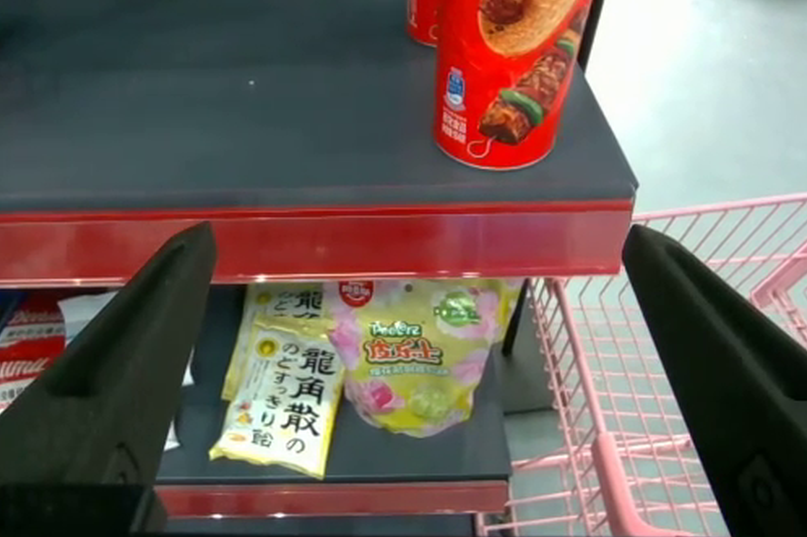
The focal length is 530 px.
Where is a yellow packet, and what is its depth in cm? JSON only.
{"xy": [283, 411], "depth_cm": 61.0}
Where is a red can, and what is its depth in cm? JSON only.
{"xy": [513, 15], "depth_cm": 22.2}
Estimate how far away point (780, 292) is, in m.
0.655
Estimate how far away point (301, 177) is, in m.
0.277
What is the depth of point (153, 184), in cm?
27.9
